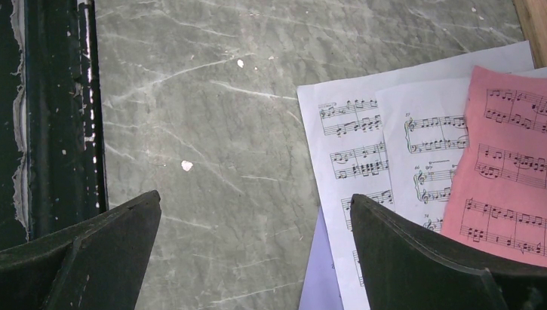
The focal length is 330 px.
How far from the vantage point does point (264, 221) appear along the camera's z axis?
276 millimetres

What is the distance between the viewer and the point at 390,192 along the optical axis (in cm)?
27.4

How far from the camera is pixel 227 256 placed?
0.885 feet

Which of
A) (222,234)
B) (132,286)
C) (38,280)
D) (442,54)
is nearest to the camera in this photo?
(38,280)

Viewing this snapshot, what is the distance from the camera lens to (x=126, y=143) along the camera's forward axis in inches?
11.44

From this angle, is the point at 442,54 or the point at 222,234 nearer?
the point at 222,234

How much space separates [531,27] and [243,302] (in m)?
0.350

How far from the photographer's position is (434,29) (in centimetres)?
31.1

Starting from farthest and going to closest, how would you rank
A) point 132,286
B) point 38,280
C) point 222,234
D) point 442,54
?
point 442,54 → point 222,234 → point 132,286 → point 38,280

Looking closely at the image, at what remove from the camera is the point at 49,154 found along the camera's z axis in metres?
0.287

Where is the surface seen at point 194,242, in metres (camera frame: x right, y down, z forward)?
(-0.067, 0.074, 0.272)

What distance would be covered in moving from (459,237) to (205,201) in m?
0.207

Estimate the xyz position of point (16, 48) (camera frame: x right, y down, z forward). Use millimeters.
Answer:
(-246, -102, 306)

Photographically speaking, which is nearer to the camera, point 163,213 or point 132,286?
point 132,286

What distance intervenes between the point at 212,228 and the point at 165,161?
0.238 feet

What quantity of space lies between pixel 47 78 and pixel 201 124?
155mm

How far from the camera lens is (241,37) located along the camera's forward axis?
0.311 m

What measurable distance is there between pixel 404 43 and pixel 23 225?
37.7 centimetres

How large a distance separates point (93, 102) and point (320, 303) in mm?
267

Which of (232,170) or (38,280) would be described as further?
(232,170)

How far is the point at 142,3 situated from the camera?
0.320m

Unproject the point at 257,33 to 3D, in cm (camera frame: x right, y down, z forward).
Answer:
(-1.5, -11.5, 31.2)

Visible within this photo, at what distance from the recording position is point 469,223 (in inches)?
10.24
